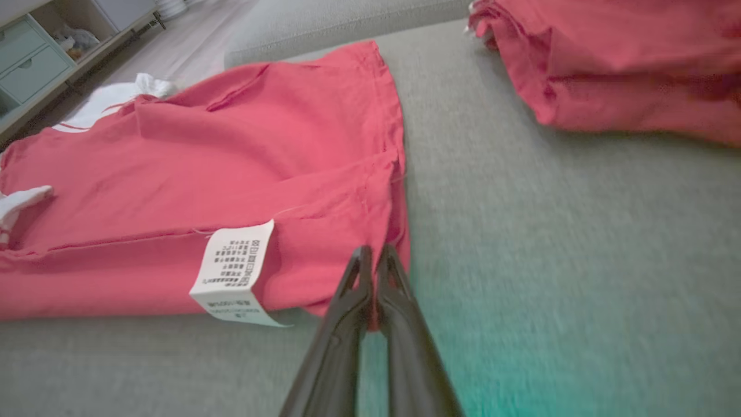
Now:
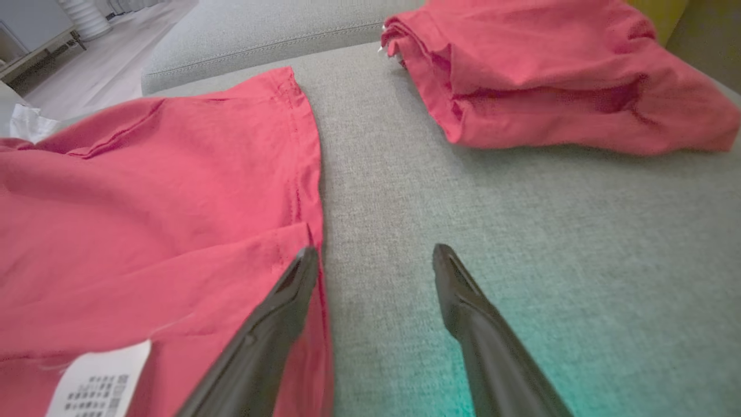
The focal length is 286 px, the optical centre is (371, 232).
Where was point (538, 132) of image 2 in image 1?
[633, 117]
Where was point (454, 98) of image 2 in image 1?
[548, 80]
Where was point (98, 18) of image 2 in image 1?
[177, 0]
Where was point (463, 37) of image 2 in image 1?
[562, 19]
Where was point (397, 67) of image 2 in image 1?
[480, 47]
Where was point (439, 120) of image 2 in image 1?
[528, 100]
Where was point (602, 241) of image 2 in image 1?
[690, 228]
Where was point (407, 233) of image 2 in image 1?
[491, 207]
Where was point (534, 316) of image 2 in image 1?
[614, 291]
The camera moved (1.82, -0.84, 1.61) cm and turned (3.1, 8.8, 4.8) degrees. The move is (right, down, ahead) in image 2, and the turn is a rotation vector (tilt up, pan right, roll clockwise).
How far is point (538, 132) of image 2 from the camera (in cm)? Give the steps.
Same point in image 1: (633, 117)
Lens distortion: too large to triangulate
Depth ~ 12.9 cm
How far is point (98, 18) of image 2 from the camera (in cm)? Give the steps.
Same point in image 1: (177, 0)
Lens distortion: too large to triangulate
Depth ~ 220.5 cm
